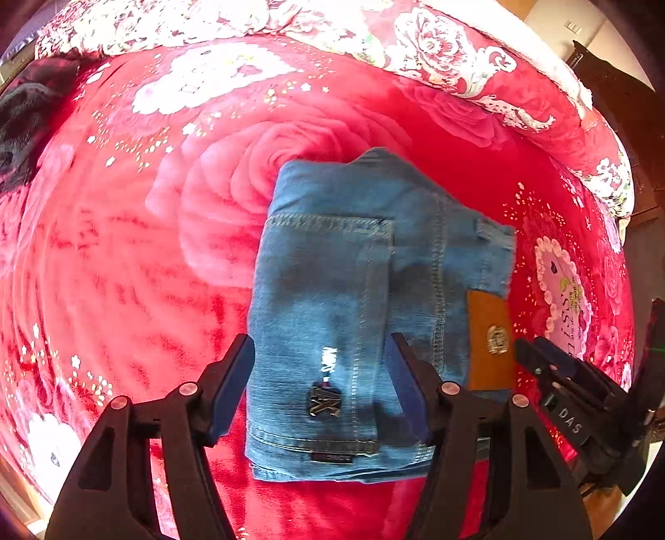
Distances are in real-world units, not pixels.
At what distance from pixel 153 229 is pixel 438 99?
16.78 inches

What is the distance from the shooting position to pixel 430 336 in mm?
148

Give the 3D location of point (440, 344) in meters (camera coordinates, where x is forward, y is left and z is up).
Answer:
(0.149, -0.079, -0.048)

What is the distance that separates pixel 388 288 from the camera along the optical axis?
0.478 feet

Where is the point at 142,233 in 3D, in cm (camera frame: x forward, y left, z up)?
(17.6, 14.8, 3.2)

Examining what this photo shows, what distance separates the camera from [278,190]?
17.3 cm

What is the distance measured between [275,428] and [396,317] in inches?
3.71

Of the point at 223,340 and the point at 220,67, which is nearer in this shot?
the point at 223,340

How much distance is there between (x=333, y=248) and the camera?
5.91 inches

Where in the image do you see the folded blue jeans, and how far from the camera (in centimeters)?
[333,258], 14.8 centimeters

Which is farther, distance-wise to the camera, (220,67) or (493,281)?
(220,67)

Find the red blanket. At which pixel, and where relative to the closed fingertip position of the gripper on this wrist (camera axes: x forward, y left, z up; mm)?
(125, 270), offset (34, 157, 36)

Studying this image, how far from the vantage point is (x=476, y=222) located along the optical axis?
0.589 feet

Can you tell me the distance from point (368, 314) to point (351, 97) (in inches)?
10.82

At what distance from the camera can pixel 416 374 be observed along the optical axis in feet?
0.27

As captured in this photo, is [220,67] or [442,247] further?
[220,67]

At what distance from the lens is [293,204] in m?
0.16

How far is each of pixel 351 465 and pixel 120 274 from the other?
0.22 meters

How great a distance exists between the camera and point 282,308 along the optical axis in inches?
5.44

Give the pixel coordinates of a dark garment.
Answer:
(21, 125)
